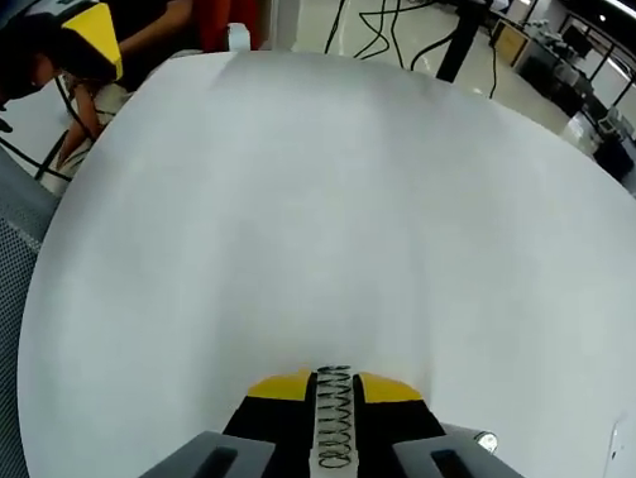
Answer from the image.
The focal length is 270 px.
| the spring at column 334, row 429 camera depth | 10.9 centimeters |
| which farther the spot at pixel column 233, row 120 or the spot at pixel column 521, row 87 | The spot at pixel column 521, row 87 |
| less depth (the spot at pixel column 111, row 170 vs the spot at pixel column 519, row 72) | The spot at pixel column 111, row 170 |
| the spot at pixel column 273, row 91 depth estimate | 22.4 centimeters |
